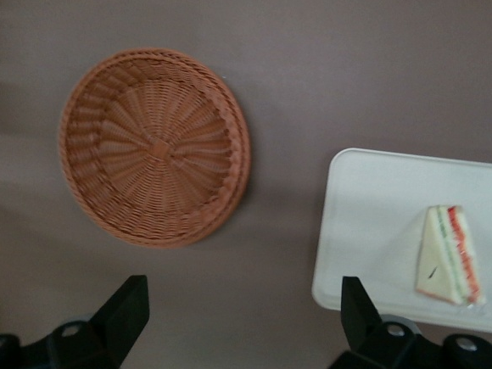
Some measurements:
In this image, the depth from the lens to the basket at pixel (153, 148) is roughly 20.5 inches.
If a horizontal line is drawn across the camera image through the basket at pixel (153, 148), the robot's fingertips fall below it.
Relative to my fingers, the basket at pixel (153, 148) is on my left.
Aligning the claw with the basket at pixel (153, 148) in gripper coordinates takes 6.8 inches left and 1.3 inches up.
